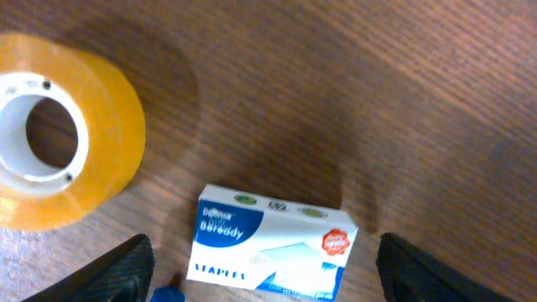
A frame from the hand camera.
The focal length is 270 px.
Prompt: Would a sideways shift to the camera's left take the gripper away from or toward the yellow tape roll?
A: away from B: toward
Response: B

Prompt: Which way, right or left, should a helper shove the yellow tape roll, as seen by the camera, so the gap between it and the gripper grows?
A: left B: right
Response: A

